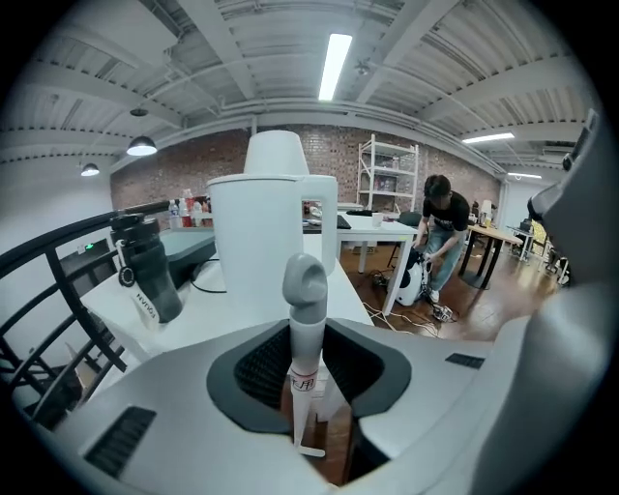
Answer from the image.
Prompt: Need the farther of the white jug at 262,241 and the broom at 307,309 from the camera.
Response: The white jug

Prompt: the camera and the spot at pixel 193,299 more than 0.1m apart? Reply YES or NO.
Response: YES

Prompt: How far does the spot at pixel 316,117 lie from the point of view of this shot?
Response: 2.483m

